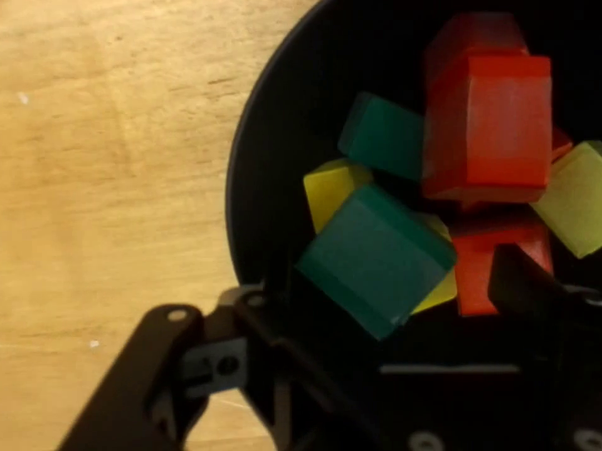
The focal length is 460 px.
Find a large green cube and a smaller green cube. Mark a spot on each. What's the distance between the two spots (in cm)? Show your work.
Large green cube: at (377, 260), depth ≈ 15.0 cm
Smaller green cube: at (385, 137), depth ≈ 17.0 cm
Offset in the image plane ≈ 4.4 cm
Depth offset = 17.0 - 15.0 = 2.0 cm
Distance = √(offset in the image plane² + depth offset²) = √(4.4² + 2.0²) = 4.8 cm
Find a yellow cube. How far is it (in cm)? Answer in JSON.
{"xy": [595, 197], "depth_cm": 16.5}
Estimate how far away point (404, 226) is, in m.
0.148
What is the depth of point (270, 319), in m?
0.110
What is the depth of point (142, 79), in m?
0.207
